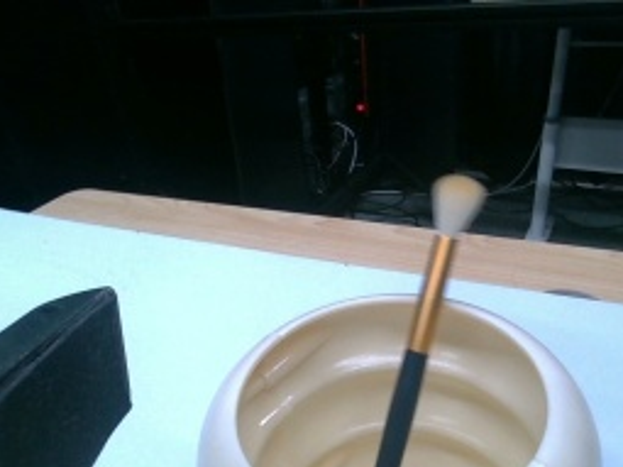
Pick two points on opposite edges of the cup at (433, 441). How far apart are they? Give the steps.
True size ≈ 9.5 cm
Endpoints: (201, 441), (597, 441)
Size in pixels = 597 - 201 = 396 px
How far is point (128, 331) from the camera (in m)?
0.340
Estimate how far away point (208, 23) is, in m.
1.102
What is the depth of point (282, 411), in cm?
16.2
